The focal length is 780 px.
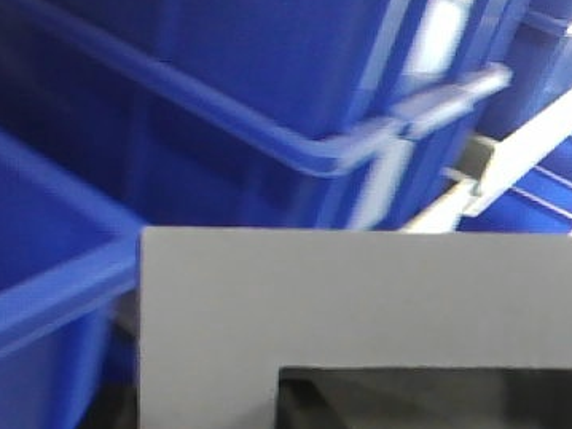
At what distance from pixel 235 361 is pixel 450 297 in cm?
3.3

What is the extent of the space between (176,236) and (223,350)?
0.017 metres

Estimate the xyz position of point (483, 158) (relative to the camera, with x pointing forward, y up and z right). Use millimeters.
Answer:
(855, 58, 205)

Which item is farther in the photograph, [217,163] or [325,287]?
[217,163]

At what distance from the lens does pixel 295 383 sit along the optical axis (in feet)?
0.384

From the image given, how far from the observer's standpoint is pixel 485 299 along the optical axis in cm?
11.9

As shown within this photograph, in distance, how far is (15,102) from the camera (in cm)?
61.8

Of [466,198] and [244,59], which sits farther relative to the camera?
[466,198]

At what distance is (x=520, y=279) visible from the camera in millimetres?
120

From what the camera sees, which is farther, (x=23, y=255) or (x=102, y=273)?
(x=23, y=255)

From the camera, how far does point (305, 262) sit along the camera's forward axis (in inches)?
4.50

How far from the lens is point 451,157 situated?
2.522ft

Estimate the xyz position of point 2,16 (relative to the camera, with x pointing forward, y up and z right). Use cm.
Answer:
(58.2, 15.0, -21.4)

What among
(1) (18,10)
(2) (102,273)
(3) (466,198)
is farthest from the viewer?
(3) (466,198)

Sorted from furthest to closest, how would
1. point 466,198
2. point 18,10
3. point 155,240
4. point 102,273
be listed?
point 466,198
point 18,10
point 102,273
point 155,240

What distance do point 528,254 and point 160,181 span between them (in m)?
0.466

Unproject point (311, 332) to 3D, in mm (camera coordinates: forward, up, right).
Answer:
(114, -17, 4)

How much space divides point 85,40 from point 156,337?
1.512ft

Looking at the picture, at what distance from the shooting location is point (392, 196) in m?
0.666

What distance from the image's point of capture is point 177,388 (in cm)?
10.9

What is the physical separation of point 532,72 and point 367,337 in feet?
2.834

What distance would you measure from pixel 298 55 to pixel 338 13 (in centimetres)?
3.4

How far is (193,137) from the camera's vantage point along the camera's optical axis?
532 mm
